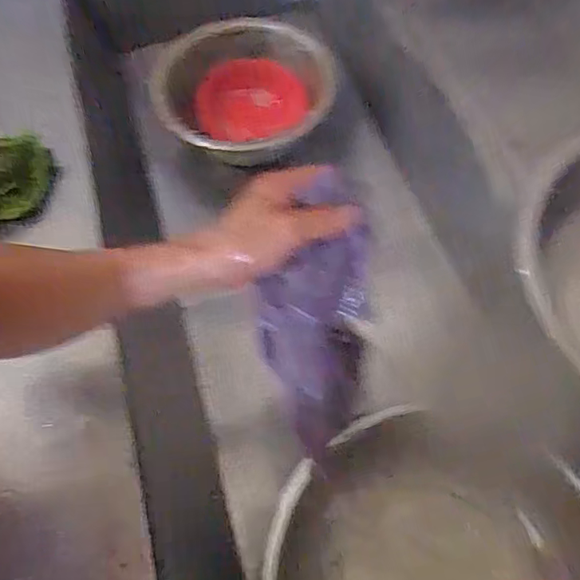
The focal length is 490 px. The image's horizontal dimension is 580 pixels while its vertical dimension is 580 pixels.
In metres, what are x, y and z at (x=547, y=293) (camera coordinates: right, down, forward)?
(0.308, 0.005, 0.562)

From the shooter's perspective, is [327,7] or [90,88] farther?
[90,88]

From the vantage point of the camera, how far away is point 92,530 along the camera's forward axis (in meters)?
0.446

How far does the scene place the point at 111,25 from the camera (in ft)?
3.134

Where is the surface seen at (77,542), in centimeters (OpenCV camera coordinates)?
(-18.5, 22.1, 44.2)

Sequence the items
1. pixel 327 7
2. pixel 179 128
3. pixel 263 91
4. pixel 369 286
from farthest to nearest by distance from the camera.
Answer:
pixel 327 7
pixel 263 91
pixel 179 128
pixel 369 286

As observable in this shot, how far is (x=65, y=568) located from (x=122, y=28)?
2.990 feet

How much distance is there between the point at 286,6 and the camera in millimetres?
947

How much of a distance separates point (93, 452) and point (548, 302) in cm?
51.8

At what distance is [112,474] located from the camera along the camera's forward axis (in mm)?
466

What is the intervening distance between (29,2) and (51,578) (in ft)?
3.302

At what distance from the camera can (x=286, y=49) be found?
846mm

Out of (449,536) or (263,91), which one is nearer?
(449,536)

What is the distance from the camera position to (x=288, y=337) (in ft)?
1.436

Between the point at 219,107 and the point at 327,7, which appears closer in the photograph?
the point at 219,107

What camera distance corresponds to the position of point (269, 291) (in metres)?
0.405

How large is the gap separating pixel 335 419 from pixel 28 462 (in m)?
0.292

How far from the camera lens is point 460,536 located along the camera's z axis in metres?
0.542

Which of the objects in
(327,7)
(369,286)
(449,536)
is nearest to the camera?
(369,286)

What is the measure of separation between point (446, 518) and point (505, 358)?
0.199 m

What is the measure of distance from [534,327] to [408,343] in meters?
0.154

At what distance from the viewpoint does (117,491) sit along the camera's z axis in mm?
459

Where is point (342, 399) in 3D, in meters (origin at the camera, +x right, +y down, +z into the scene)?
(0.053, 0.108, 0.480)
